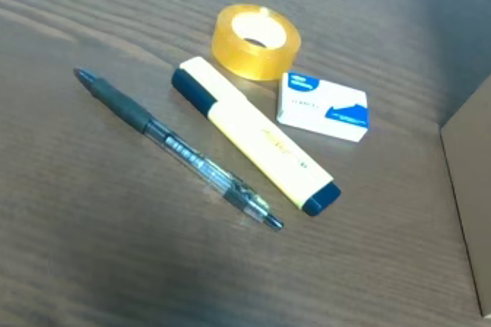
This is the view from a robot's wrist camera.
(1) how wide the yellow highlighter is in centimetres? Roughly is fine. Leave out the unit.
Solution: 2
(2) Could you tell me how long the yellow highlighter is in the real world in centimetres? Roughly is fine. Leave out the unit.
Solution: 12
